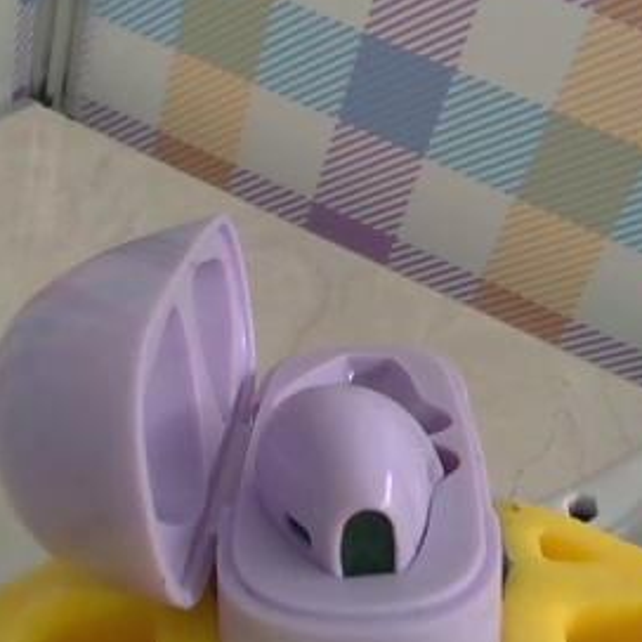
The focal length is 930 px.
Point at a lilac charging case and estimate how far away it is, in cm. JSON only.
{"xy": [128, 411], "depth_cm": 5.8}
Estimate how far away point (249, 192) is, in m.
0.92
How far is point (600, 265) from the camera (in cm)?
81.6
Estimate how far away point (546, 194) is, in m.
0.81
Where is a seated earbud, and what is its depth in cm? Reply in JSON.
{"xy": [350, 466], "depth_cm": 6.1}
